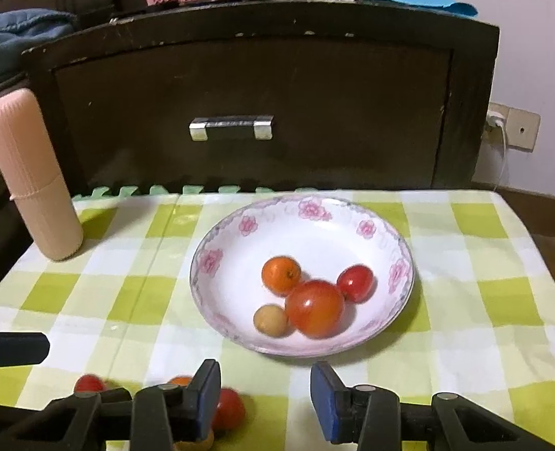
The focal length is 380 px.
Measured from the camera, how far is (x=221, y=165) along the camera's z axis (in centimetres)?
43.4

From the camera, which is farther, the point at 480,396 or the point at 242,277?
the point at 242,277

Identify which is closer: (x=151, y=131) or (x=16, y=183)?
(x=16, y=183)

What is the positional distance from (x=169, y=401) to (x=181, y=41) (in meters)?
0.359

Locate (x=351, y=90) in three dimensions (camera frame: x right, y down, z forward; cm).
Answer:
(7.4, -13.8, 36.1)

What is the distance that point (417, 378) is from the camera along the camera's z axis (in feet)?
0.796

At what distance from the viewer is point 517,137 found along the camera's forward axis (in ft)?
2.324

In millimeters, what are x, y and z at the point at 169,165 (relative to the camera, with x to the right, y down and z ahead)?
(-129, -75, 444)

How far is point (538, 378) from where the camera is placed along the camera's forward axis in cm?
22.1

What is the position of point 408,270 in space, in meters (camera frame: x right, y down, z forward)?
(0.102, 0.033, 0.282)

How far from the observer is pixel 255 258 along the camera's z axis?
34.1cm

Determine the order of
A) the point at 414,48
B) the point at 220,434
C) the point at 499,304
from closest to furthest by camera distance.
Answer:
the point at 220,434 < the point at 499,304 < the point at 414,48

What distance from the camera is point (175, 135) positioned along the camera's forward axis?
420 mm

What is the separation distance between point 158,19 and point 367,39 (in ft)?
0.682

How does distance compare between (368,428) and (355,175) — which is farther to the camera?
(355,175)

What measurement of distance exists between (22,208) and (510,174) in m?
0.917

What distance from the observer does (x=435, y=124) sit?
36.5cm

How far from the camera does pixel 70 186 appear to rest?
480mm

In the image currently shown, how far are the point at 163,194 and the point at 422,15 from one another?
351 millimetres

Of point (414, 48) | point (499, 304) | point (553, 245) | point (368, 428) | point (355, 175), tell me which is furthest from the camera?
point (553, 245)

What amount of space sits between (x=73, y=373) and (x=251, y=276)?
0.570 feet

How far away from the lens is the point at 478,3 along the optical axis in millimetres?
577

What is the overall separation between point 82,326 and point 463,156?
420 mm
